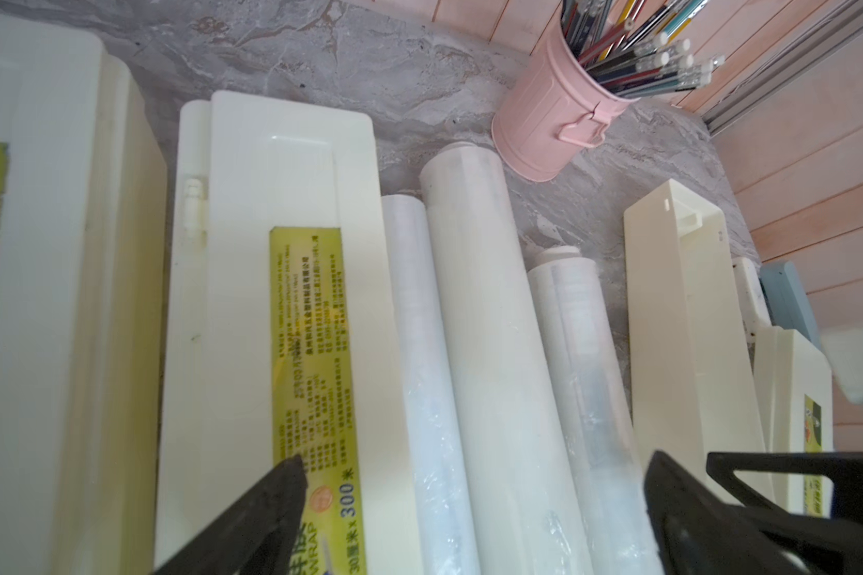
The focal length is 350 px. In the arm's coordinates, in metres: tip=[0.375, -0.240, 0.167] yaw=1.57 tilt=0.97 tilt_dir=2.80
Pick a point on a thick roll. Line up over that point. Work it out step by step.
Thick roll: at (480, 304)
Going straight down, the gripper lands at: (408, 458)
Error right in the picture ≈ 0.052 m
Error up in the picture ≈ 0.082 m
Picture right, in the arm's axes = (cos(yaw), sin(yaw)) = (cos(1.57), sin(1.57)) = (0.001, 1.000)
Picture up, in the arm's axes = (-sin(yaw), cos(yaw)) = (-1.000, 0.001)
Move = error right × picture right + error up × picture up = 0.052 × (0.001, 1.000) + 0.082 × (-1.000, 0.001) = (-0.082, 0.052) m
Target = tip + move = (0.375, -0.240) + (-0.082, 0.052) = (0.293, -0.188) m
Length of the move = √((-0.082)² + 0.052²) = 0.097 m
Already lined up (within 0.02 m)? 0.097 ≥ 0.02, so no
